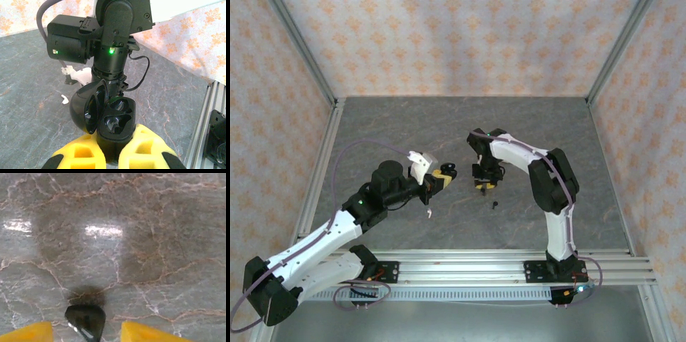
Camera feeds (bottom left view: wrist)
Euclidean distance, fingertips → the black earbud at x=85, y=323? (Unit: mm) -> 12
